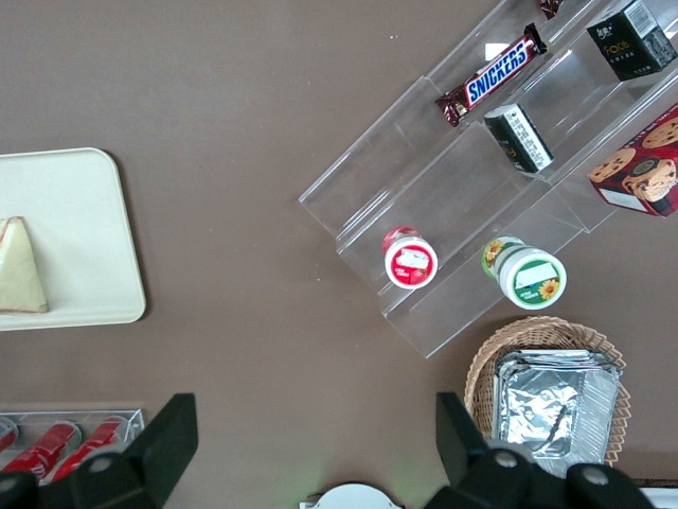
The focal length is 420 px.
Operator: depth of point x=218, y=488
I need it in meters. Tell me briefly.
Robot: The distance between the lens and point x=218, y=488 is 0.735 m.
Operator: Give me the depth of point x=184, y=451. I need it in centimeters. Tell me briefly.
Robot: Point x=184, y=451 lies at roughly 13.2 cm from the camera.
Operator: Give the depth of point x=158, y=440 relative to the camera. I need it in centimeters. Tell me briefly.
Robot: In this image, the depth of point x=158, y=440 is roughly 11.3 cm.
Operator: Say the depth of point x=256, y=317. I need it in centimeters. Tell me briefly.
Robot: In this image, the depth of point x=256, y=317 is roughly 64.2 cm.
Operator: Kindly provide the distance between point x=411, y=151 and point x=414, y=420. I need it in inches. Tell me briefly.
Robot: From point x=411, y=151 to point x=414, y=420 it is 16.8 in.
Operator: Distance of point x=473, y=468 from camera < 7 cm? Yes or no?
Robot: No
